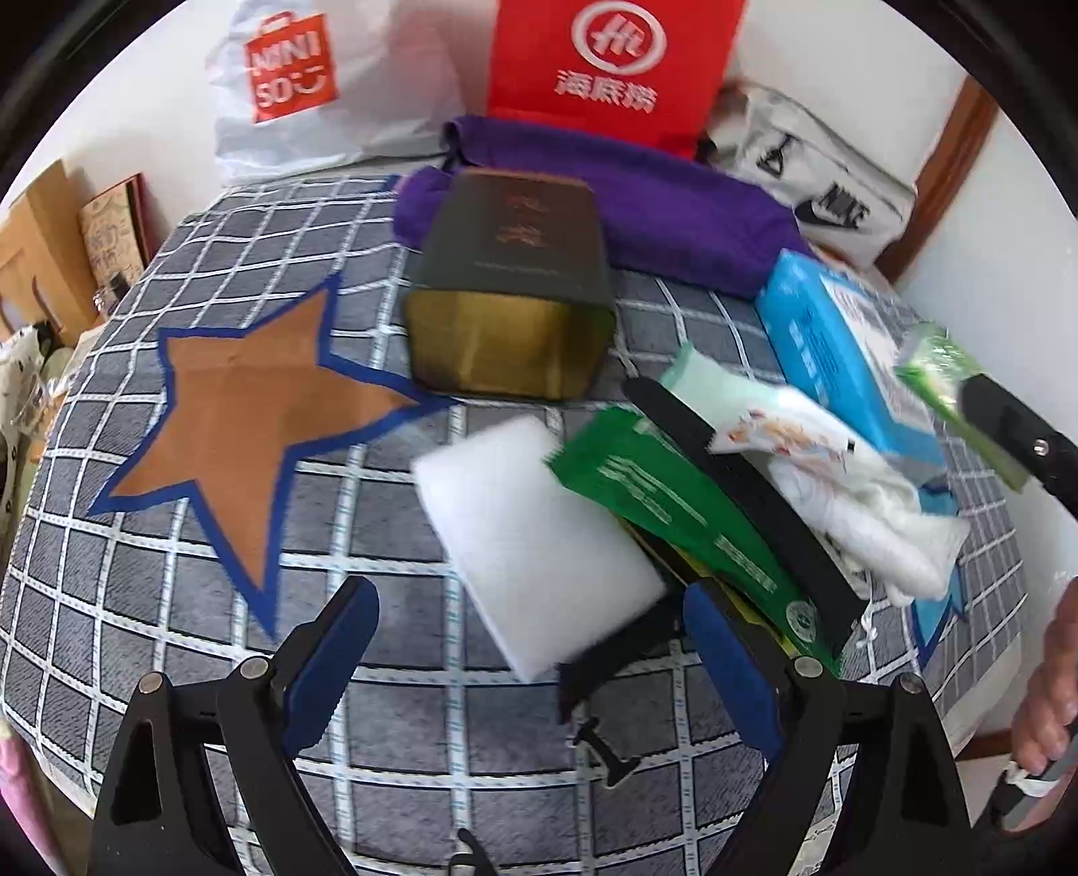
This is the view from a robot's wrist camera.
Input: After spinning the image a half circle, would the tissue pack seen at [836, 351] lie right or left of centre?
Output: left
Input: If this scene were split into depth-ordered layers for compositing, would the layer for the tissue pack sit below the layer for the white foam block seen at [556, 576]?
Output: yes
Input: To help a person at the camera spot the tissue pack, should I tell them it's left or right of the white foam block seen at [556, 576]?
Output: right
